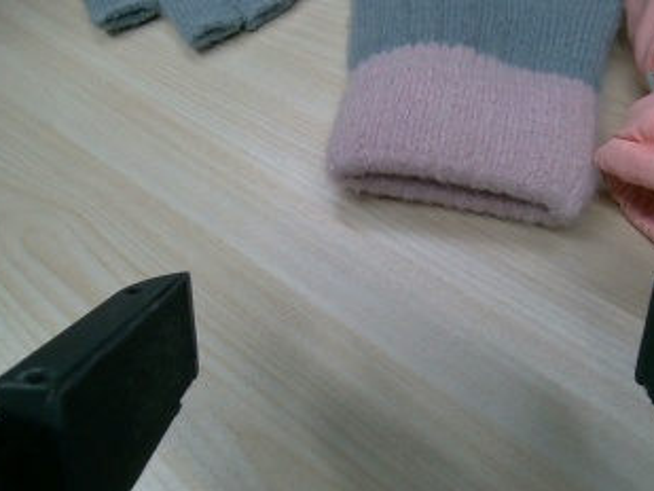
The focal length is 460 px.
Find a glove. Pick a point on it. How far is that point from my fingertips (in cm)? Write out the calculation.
Where the fingertips would meet: pixel (406, 280), depth ≈ 11.2 cm
Glove: pixel (464, 128), depth ≈ 13.6 cm
Ahead = object depth - fingertip depth = 13.6 - 11.2 = 2.4 cm
Right of the fingertips ≈ 1.9 cm
Down from the fingertips ≈ -4.4 cm
Total distance = sqrt(ahead^2 + right^2 + down^2) = sqrt(2.4^2 + 1.9^2 + (-4.4)^2) = 5.4 cm
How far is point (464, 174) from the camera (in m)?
0.131
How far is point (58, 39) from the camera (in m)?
0.206
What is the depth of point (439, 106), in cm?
14.0
